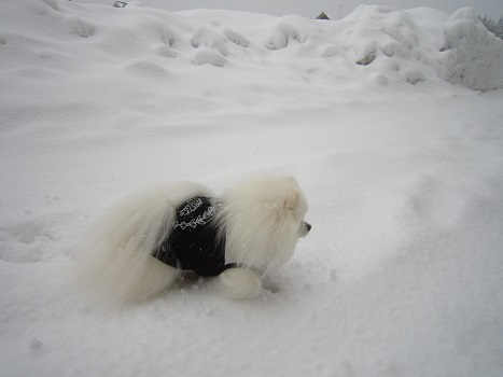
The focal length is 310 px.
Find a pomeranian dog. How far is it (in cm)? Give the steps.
Pixel: (194, 237)
Edges: (78, 263), (304, 215)
Apparent span = √((304 − 78)² + (263 − 215)²) = 231 px
Actual span ≈ 47.6 cm
Distance = focal length × actual span / apparent span = 310 × 47.6 / 231 = 63.9 cm
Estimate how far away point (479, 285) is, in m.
0.716
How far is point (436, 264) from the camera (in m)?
0.780
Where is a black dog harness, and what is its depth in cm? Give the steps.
Pixel: (195, 239)
Edges: (195, 271), (197, 196)
Apparent span = √((197 − 195)² + (271 − 196)²) = 75 px
Actual span ≈ 15.6 cm
Distance = focal length × actual span / apparent span = 310 × 15.6 / 75 = 64.5 cm
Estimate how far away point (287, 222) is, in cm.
64.2
